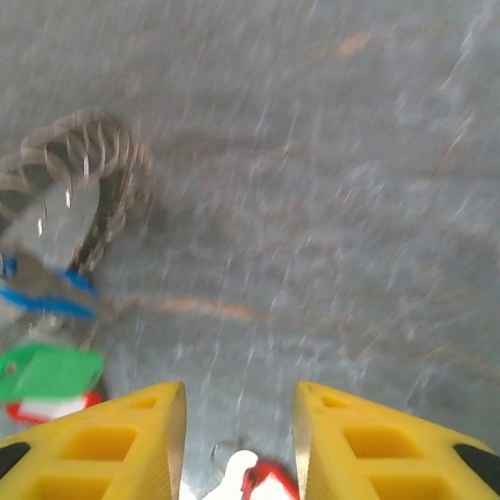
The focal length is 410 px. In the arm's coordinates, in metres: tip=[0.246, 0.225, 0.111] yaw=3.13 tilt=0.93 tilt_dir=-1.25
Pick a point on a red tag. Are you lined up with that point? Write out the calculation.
Red tag: at (268, 481)
Spot straight below the gripper: (329, 410)
Gap right in the image ≈ -0.029 m
Gap up in the image ≈ -0.027 m
Image right, in the arm's axes = (cos(yaw), sin(yaw)) = (cos(3.13), sin(3.13)) = (-1.000, 0.012)
Image up, in the arm's axes = (-sin(yaw), cos(yaw)) = (-0.012, -1.000)
Move = gap right × image right + gap up × image up = -0.029 × (-1.000, 0.012) + (-0.027) × (-0.012, -1.000) = (0.029, 0.027) m
Target = tip + move = (0.246, 0.225) + (0.029, 0.027) = (0.275, 0.252) m
Length of the move = √(0.029² + 0.027²) = 0.040 m
Lined up (within 0.02 m)? 0.040 ≥ 0.02, so no
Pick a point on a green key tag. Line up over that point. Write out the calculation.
Green key tag: at (33, 370)
Spot straight below the gripper: (329, 410)
Gap right in the image ≈ -0.086 m
Gap up in the image ≈ 0.012 m
Image right, in the arm's axes = (cos(yaw), sin(yaw)) = (cos(3.13), sin(3.13)) = (-1.000, 0.012)
Image up, in the arm's axes = (-sin(yaw), cos(yaw)) = (-0.012, -1.000)
Move = gap right × image right + gap up × image up = -0.086 × (-1.000, 0.012) + 0.012 × (-0.012, -1.000) = (0.086, -0.013) m
Target = tip + move = (0.246, 0.225) + (0.086, -0.013) = (0.332, 0.212) m
Length of the move = √(0.086² + (-0.013)²) = 0.087 m
Lined up before the move (within 0.02 m)? 0.087 ≥ 0.02, so no
